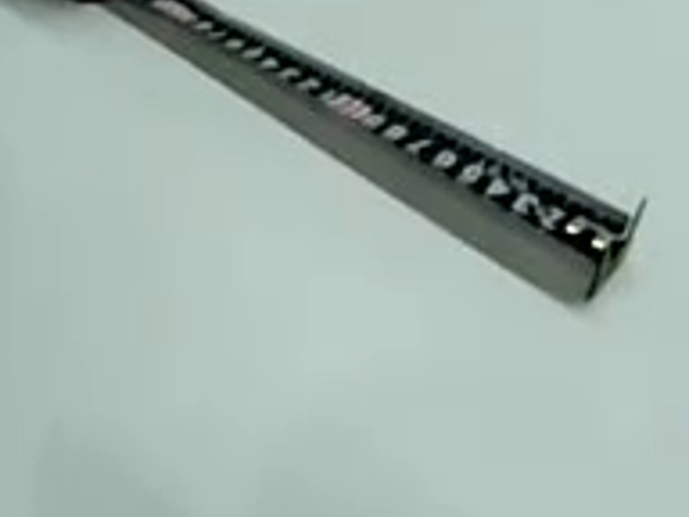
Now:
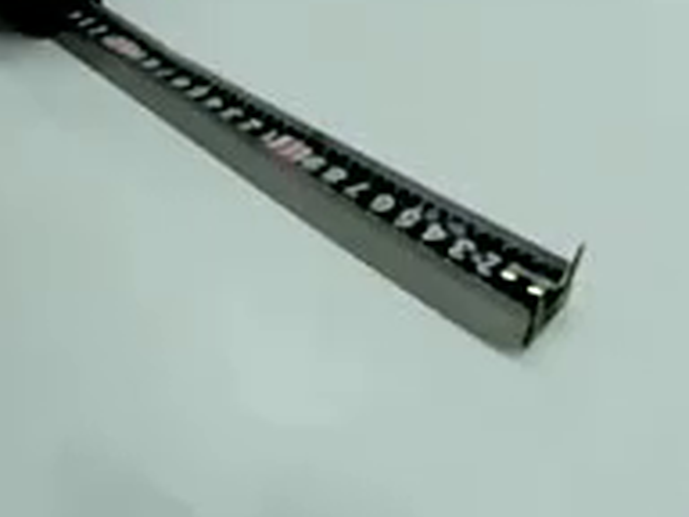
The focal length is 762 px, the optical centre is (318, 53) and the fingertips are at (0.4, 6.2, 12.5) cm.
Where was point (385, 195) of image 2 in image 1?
[447, 151]
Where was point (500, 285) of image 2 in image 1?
[564, 238]
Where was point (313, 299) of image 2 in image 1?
[378, 254]
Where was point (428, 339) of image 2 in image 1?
[489, 294]
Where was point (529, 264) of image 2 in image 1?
[592, 218]
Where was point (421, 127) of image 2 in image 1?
[476, 86]
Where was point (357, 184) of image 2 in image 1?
[418, 141]
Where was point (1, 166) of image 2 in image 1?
[47, 128]
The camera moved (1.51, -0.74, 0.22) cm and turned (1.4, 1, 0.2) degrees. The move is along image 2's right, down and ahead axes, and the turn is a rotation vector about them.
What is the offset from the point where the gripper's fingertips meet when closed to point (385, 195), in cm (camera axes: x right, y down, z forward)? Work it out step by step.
Same point in image 1: (447, 151)
Lens distortion: small
With the camera's turn undone = (447, 151) rotated by (-1.4, -1, -0.2) degrees = (434, 169)
Disparity in x = 434 − 385 = 49 px
Pixels from centre = 434 − 318 = 116 px
Depth = (focal length × move right − pixels from centre × move ahead) / disparity = (762 × 1.51 − 116 × 0.22) / 49 = (1150.62 − 25.52) / 49 = 1125.1 / 49 = 23.0 cm
Right of the camera = (x − centre x) × depth / focal length = (385 − 318) × 23.0 / 762 = 2.0 cm
Down from the camera = (y − centre y) × depth / focal length = (195 − 53) × 23.0 / 762 = 4.3 cm
Offset = (right, down, depth) − fingertips = (2.0, 4.3, 23.0) − (0.4, 6.2, 12.5) = (1.6, -1.9, 10.5) cm
Between the fingers? no
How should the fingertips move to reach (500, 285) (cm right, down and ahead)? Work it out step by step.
Same point in image 1: (564, 238)
Lens distortion: too large to triangulate
Depth ≈ 19.8 cm
Right of the camera ≈ 5.0 cm
Down from the camera ≈ 6.4 cm
Offset = (right, down, depth) − fingertips = (5.0, 6.4, 19.8) − (0.4, 6.2, 12.5) = (4.6, 0.2, 7.3) cm
Between the fingers? no
